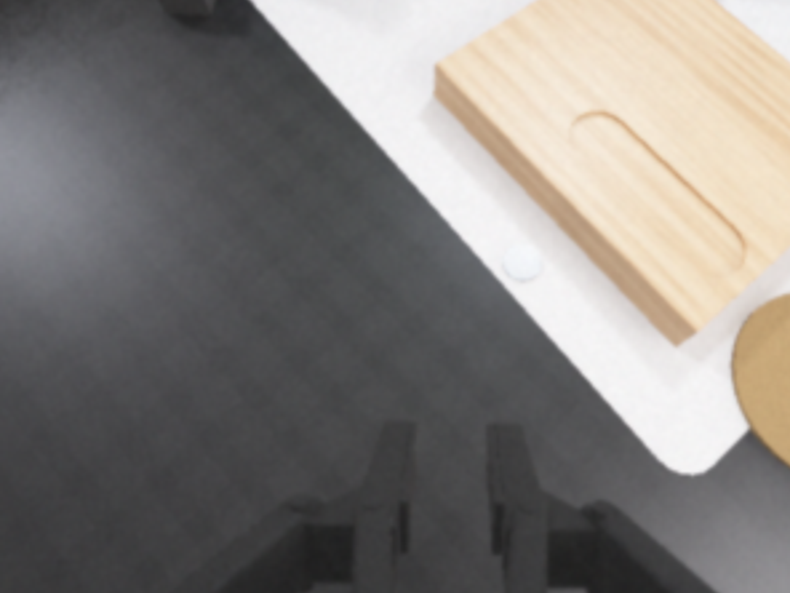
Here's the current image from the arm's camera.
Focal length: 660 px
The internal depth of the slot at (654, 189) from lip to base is 0.003 m.
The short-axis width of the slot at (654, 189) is 0.031 m.
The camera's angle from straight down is 19 degrees.
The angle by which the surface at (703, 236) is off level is 0 degrees.
